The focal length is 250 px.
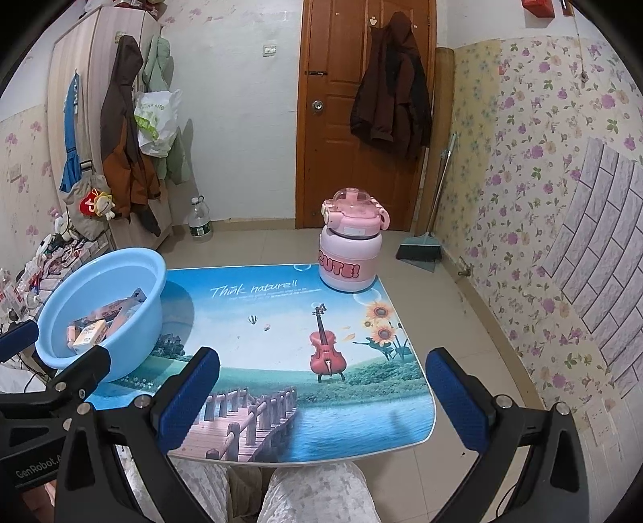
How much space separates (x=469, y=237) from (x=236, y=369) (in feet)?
4.561

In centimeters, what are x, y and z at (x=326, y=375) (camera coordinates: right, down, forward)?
(0.5, 12.3, 28.6)

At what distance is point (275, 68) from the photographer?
1.097 m

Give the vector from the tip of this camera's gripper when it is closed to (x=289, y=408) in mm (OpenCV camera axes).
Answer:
(-37, 111, 116)

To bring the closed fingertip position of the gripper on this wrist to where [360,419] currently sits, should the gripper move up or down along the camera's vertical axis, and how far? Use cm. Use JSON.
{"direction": "down", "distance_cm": 12.2}

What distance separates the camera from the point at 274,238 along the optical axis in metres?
1.669

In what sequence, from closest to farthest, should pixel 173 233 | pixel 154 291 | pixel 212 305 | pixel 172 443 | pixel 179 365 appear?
pixel 172 443 → pixel 154 291 → pixel 179 365 → pixel 212 305 → pixel 173 233

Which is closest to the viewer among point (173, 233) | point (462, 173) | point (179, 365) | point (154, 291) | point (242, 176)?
point (154, 291)

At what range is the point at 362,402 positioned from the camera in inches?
10.06

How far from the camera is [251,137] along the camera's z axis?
1368 mm

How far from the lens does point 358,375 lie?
287 millimetres

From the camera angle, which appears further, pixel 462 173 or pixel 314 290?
pixel 462 173

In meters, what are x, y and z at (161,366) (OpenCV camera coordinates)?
(-0.218, 0.122, 0.266)

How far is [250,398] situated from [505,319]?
3.889ft

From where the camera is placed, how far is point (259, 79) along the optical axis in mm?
1128

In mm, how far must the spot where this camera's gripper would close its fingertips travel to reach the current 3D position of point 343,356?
197

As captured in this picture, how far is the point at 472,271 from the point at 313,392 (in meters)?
1.297

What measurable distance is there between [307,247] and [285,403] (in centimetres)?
138.8

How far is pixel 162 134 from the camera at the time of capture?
874 mm

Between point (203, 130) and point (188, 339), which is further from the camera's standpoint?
point (203, 130)

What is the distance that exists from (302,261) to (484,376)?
1.175 m

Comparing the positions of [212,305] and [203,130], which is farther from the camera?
[203,130]

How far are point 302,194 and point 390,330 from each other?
4.774ft

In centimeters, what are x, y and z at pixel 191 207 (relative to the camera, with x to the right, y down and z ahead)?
(-97.0, -51.0, 159.8)

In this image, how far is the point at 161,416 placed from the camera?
55 mm

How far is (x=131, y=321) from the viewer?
20.4 cm

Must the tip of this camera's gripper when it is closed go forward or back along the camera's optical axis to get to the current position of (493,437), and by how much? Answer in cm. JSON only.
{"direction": "back", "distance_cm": 8.3}
